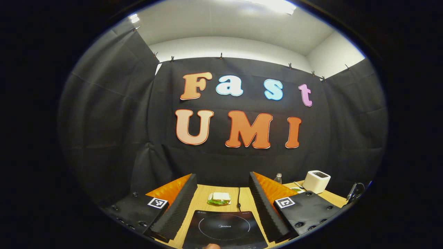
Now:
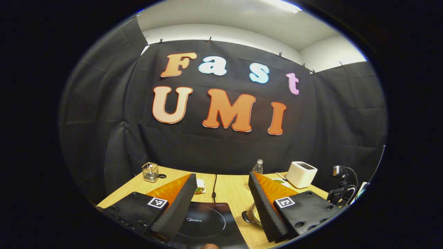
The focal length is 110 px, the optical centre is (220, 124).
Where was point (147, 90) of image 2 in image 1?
[168, 112]
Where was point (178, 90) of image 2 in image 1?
[199, 113]
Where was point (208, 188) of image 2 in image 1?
[233, 200]
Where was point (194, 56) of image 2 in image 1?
[210, 76]
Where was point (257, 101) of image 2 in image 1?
[274, 119]
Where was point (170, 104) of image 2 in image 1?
[193, 127]
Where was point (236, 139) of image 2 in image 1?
[256, 155]
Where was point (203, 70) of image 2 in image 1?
[220, 92]
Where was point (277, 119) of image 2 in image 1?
[293, 133]
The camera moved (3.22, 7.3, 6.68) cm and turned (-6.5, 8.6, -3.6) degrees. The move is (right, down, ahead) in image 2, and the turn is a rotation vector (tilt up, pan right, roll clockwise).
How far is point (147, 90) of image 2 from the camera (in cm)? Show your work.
Match in image 1: (168, 112)
Lens distortion: too large to triangulate
Estimated depth ≈ 71.4 cm
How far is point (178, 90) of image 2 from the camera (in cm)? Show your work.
Match in image 1: (199, 113)
Lens distortion: too large to triangulate
Estimated depth ≈ 73.6 cm
